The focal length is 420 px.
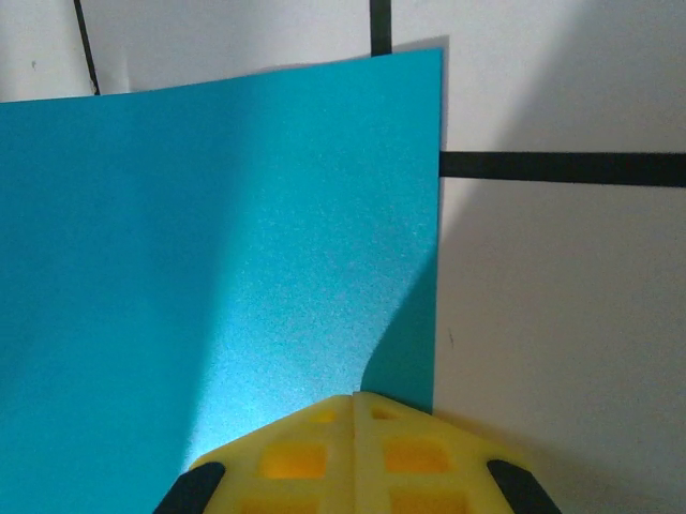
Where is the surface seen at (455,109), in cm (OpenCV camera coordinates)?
(1.7, -2.3, 6.3)

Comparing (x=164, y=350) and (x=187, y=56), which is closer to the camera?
(x=187, y=56)

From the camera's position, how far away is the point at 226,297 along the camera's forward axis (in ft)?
0.348

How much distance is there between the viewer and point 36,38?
0.138m

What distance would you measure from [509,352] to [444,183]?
29mm

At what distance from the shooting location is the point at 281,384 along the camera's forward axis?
0.104m

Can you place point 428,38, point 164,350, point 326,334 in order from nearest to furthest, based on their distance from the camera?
point 428,38 → point 326,334 → point 164,350

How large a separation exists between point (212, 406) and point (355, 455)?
6.9cm

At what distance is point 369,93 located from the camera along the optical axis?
0.070 meters

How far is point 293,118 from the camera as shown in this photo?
0.267 ft

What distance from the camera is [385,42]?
0.066m

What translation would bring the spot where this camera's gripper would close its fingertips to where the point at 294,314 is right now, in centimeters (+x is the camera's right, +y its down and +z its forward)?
(-1.3, -2.2, 0.3)

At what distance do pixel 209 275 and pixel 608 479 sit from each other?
0.299ft

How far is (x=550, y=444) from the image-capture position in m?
0.069

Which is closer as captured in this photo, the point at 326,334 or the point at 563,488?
the point at 563,488

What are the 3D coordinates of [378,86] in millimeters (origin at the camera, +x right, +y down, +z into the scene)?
(6, -29, 69)

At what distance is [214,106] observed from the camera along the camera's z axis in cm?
9.2

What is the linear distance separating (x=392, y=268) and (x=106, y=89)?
0.102 metres

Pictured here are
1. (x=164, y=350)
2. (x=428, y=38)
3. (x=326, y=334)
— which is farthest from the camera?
(x=164, y=350)

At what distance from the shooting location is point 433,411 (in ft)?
0.267

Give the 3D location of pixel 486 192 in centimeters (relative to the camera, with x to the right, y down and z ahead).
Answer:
(2.2, -1.0, 6.3)

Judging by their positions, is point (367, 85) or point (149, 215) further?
point (149, 215)

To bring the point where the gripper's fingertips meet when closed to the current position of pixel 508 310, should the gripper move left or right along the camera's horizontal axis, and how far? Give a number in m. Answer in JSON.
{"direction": "right", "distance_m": 0.024}

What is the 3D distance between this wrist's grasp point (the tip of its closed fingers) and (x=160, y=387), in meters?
0.068

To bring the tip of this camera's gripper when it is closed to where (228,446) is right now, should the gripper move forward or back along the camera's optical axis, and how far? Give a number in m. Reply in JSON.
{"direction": "back", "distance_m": 0.024}

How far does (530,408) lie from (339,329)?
0.127 feet

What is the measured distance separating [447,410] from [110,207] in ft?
0.332
